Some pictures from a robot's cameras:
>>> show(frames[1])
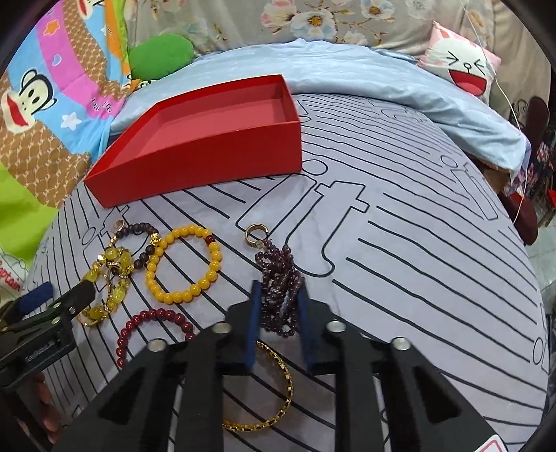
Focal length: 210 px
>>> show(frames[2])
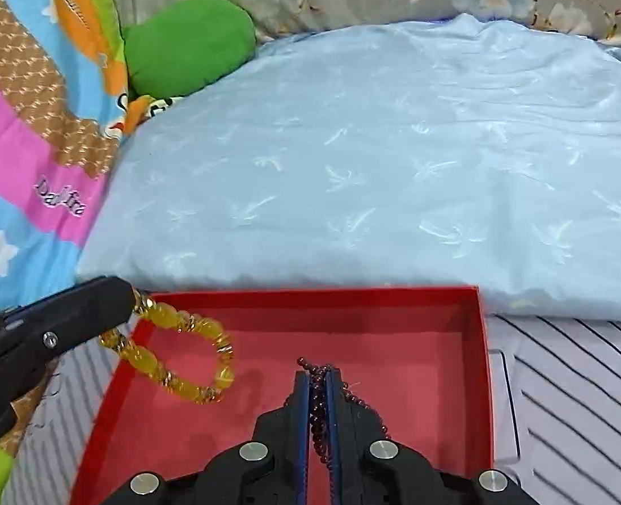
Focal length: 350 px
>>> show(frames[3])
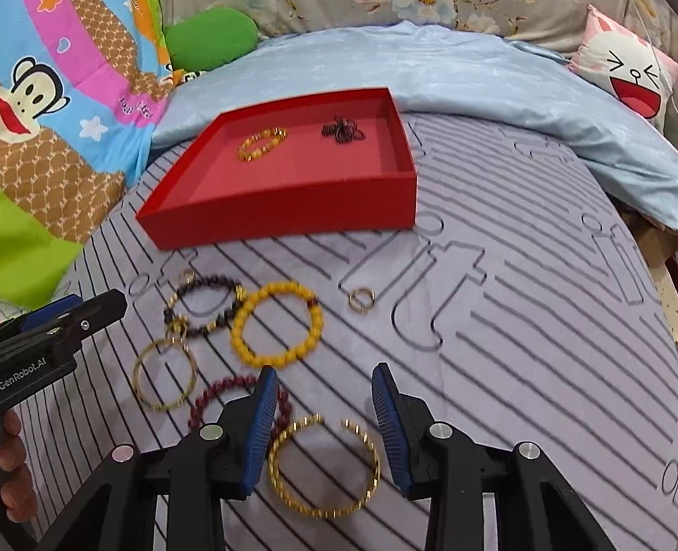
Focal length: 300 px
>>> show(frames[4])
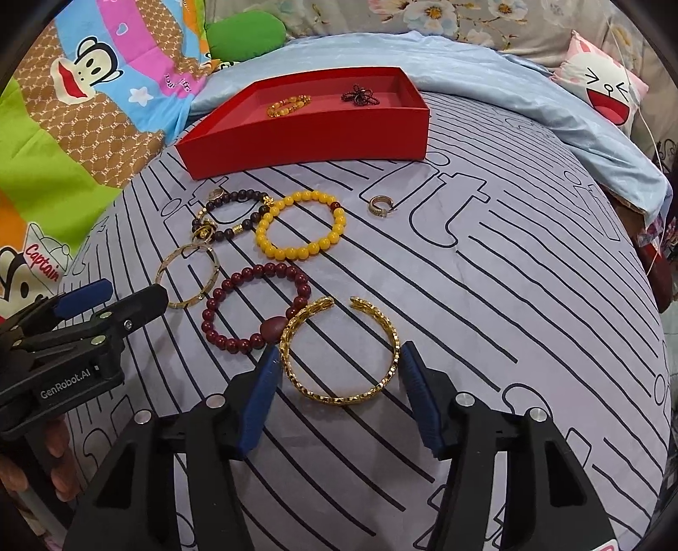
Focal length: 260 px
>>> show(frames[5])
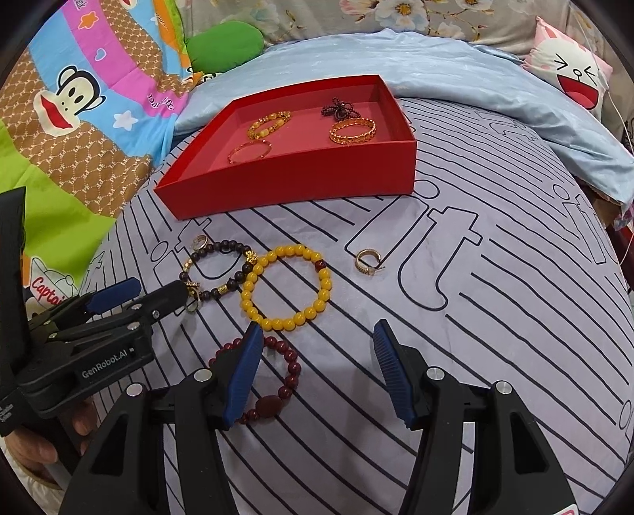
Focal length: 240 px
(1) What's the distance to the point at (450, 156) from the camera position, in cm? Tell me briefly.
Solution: It's roughly 20.9 centimetres from the lens.
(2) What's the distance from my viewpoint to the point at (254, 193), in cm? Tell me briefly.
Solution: Close to 19.8 centimetres.
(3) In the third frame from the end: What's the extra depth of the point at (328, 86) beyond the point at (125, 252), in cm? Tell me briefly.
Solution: Roughly 13.4 centimetres farther from the camera.
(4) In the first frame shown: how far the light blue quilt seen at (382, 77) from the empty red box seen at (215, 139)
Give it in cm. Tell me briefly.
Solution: Somewhere around 44.7 centimetres.
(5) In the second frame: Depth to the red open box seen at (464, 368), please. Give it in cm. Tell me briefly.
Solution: Around 19.9 centimetres.
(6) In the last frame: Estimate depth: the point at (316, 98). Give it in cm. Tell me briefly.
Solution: It's about 31.5 centimetres away.
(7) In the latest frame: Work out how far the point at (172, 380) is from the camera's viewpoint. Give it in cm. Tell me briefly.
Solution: The point at (172, 380) sits about 14.2 centimetres away.
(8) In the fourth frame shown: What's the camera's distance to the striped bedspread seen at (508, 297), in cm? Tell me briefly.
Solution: Depth: 13.1 centimetres.
